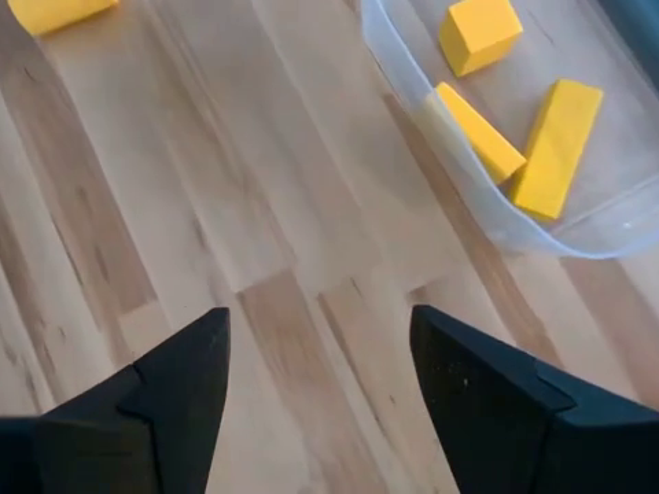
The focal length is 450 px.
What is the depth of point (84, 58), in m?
0.301
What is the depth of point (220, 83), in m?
0.290
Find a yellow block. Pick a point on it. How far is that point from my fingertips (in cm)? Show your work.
Where the fingertips would meet: at (326, 324), depth ≈ 10.9 cm
Yellow block: at (566, 117), depth ≈ 24.5 cm
Ahead = object depth - fingertip depth = 24.5 - 10.9 = 13.6 cm
Right of the fingertips ≈ 14.6 cm
Down from the fingertips ≈ -9.1 cm
Straight-line distance = sqrt(ahead^2 + right^2 + down^2) = sqrt(13.6^2 + 14.6^2 + (-9.1)^2) = 21.9 cm
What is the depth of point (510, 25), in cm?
24.1
